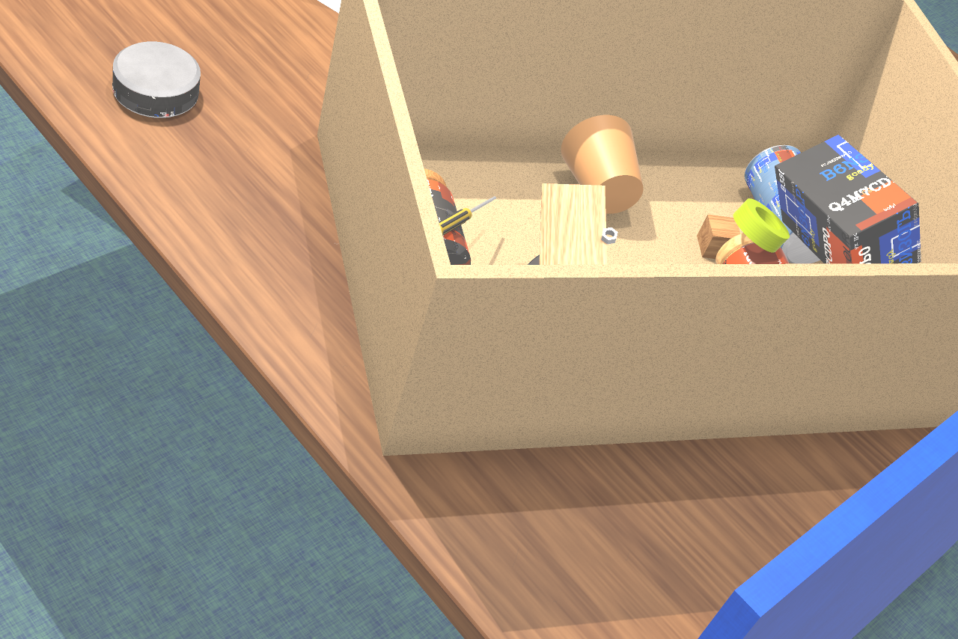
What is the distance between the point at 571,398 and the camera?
104.8 cm

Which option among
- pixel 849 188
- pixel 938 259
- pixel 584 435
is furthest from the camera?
pixel 938 259

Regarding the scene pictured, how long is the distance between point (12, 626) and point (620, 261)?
0.939m

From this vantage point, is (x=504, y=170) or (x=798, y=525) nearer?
(x=798, y=525)

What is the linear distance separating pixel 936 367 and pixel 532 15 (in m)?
0.503

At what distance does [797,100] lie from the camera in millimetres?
1395

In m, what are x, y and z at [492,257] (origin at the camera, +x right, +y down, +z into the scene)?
(0.014, -0.060, 1.234)

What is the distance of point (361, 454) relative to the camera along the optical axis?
1048 mm

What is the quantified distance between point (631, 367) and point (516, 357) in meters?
0.106

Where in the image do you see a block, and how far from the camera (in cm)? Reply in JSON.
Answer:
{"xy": [715, 234], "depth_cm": 128.6}

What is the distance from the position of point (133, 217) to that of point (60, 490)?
740 mm

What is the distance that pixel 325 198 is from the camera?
1.239 meters

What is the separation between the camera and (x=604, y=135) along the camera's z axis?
1285mm

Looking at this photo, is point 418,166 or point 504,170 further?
point 504,170

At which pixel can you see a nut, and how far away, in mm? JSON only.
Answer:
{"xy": [610, 232], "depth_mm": 1119}

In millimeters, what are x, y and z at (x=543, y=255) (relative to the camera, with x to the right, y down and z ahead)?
(57, -56, 1103)

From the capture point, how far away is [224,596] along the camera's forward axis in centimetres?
171.9

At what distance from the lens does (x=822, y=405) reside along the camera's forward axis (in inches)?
45.14

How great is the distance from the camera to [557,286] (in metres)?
0.930
